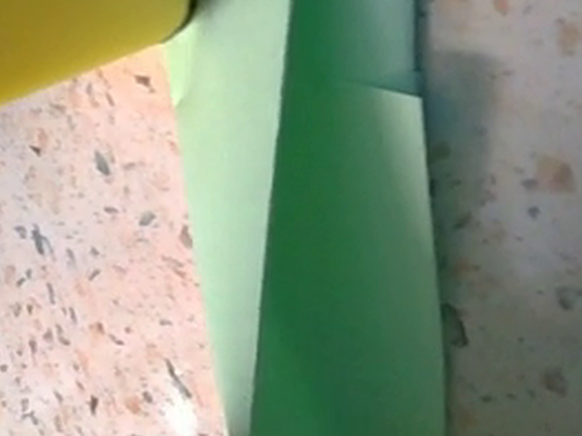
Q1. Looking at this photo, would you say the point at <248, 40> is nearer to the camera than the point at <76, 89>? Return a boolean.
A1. true

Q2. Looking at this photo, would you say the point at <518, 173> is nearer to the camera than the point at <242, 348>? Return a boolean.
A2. true

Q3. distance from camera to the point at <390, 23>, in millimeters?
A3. 85 mm

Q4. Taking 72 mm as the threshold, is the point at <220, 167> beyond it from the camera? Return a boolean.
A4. true

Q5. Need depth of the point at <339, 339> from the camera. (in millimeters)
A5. 97 mm

